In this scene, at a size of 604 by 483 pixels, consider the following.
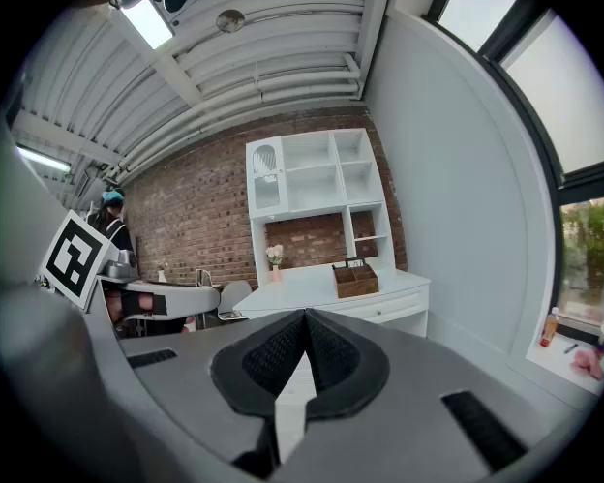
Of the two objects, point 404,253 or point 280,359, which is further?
point 404,253

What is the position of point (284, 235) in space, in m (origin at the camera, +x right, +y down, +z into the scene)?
(-0.166, -0.053, 1.343)

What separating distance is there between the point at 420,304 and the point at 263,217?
3.659 feet

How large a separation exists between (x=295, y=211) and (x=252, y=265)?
0.712 m

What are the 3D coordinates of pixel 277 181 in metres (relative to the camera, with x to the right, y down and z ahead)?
(-0.184, -0.443, 1.025)

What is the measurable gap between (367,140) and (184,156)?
220.8 cm

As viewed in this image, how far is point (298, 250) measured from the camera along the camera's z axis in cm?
133.0

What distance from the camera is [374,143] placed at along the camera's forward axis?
1.290 meters

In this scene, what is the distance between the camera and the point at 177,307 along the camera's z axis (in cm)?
11.6

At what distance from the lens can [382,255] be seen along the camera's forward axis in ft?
3.548

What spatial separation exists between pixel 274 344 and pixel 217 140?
2155 mm

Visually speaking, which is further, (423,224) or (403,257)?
(403,257)

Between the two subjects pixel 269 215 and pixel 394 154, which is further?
pixel 394 154

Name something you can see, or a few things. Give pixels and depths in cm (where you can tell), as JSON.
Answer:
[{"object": "container", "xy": [355, 279], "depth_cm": 65.9}, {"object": "person", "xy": [112, 216]}]

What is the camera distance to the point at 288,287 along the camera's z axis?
0.961m

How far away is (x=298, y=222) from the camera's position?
133.2 centimetres

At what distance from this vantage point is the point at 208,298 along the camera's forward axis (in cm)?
14.6

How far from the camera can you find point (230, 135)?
143.0 centimetres
